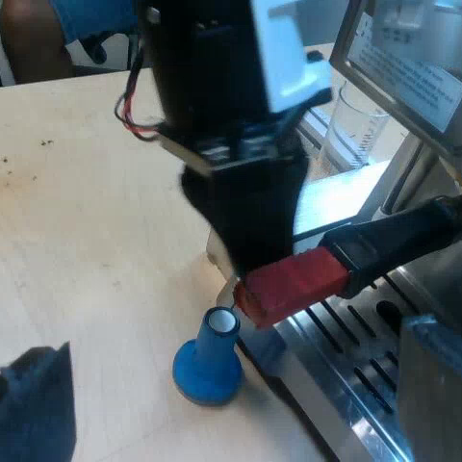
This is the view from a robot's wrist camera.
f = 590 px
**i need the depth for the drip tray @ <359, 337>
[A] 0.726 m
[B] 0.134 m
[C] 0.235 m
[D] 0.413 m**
[D]

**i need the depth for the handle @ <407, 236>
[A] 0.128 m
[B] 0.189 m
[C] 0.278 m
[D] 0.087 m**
[C]

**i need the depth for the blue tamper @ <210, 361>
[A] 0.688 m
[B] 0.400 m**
[B]

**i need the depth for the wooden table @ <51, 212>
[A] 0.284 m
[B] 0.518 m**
[B]

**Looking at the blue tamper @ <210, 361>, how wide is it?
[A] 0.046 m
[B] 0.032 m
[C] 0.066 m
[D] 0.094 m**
[A]

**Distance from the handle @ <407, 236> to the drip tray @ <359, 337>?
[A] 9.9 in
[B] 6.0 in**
[B]

